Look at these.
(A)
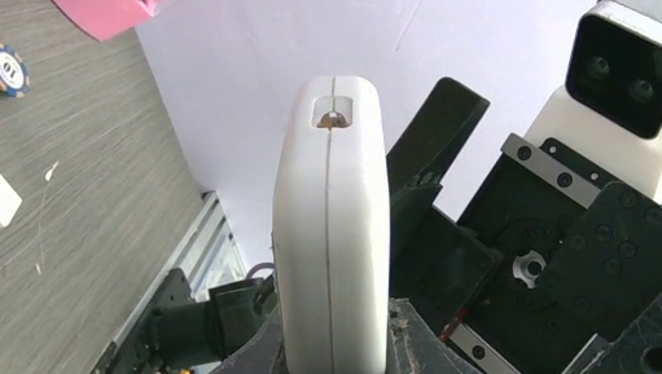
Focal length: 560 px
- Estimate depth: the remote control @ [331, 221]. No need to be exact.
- 8 cm
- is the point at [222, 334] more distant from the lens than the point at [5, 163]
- Yes
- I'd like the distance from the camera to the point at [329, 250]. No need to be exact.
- 8 cm
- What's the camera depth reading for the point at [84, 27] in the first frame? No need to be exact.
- 59 cm
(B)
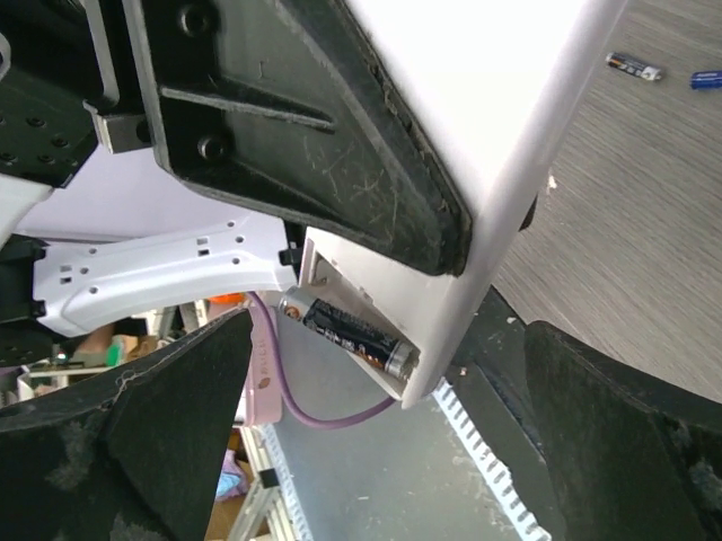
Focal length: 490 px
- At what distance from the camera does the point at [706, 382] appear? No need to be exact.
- 27 cm
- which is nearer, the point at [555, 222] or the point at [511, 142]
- The point at [511, 142]
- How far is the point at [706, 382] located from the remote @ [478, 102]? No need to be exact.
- 28 cm
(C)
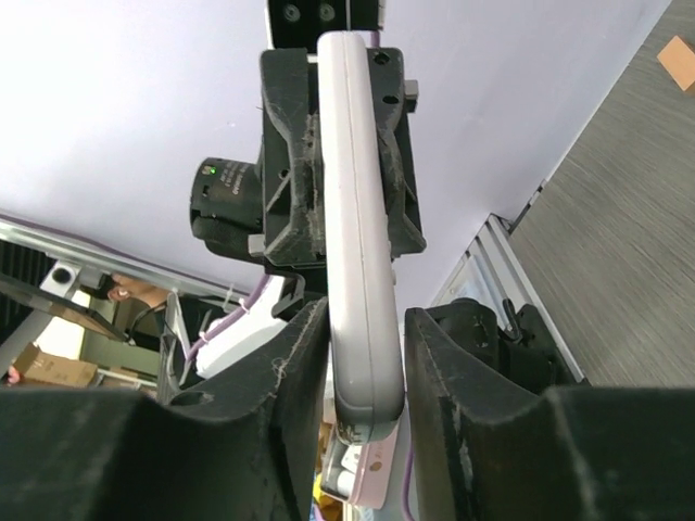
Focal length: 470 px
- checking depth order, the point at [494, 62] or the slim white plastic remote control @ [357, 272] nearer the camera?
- The slim white plastic remote control @ [357, 272]
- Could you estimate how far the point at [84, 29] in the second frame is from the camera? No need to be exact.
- 20 cm
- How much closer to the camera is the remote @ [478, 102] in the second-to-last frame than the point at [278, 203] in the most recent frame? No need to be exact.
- 12 cm
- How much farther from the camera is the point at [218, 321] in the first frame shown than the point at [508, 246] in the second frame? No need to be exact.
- 43 cm
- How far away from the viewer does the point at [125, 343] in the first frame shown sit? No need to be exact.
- 51 cm
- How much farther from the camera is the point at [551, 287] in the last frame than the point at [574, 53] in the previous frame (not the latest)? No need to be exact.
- 46 cm
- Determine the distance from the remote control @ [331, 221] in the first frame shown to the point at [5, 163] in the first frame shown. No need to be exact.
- 43 cm
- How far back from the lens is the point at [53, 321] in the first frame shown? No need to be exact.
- 43 cm
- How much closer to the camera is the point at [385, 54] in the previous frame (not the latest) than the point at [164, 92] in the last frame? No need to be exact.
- 53 cm
